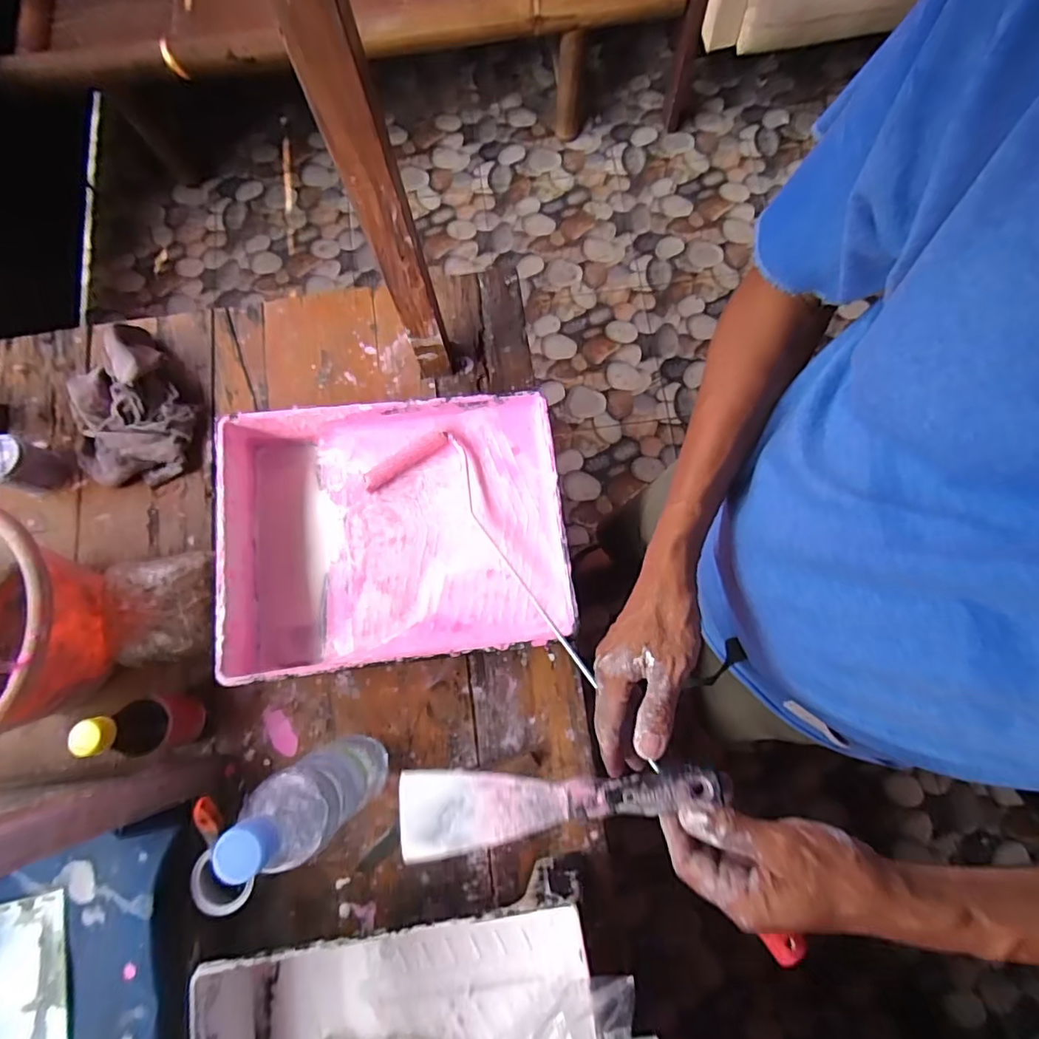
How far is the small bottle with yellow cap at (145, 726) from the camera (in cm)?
52.7
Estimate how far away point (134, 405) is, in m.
0.609
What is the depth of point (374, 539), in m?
0.558
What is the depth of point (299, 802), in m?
0.434
